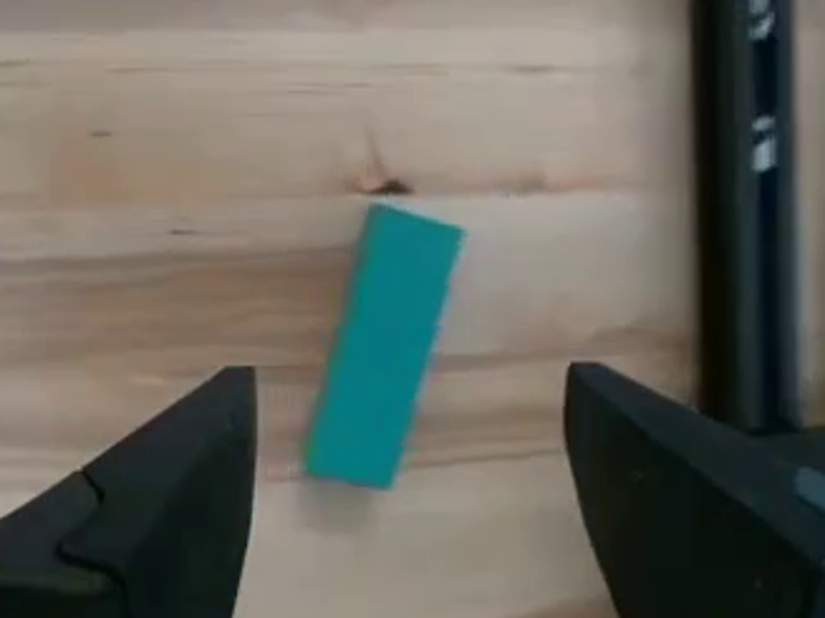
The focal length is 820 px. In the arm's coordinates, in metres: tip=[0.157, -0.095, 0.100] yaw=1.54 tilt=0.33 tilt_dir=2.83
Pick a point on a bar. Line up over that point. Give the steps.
Bar: pixel (382, 346)
Where the gripper would land: (348, 308)
Offset right in the picture: about 0.008 m
Offset up in the picture: about -0.010 m
Picture right, in the arm's axes = (cos(yaw), sin(yaw)) = (cos(1.54), sin(1.54)) = (0.031, 1.000)
Picture up, in the arm's axes = (-sin(yaw), cos(yaw)) = (-1.000, 0.031)
Move = offset right * picture right + offset up * picture up = 0.008 * (0.031, 1.000) + (-0.010) * (-1.000, 0.031) = (0.010, 0.008) m
Goal = tip + move = (0.157, -0.095) + (0.010, 0.008) = (0.167, -0.087) m
Distance to move = sqrt(0.010^2 + 0.008^2) = 0.013 m
Lined up before the move (within 0.02 m)? 0.013 < 0.02, so yes
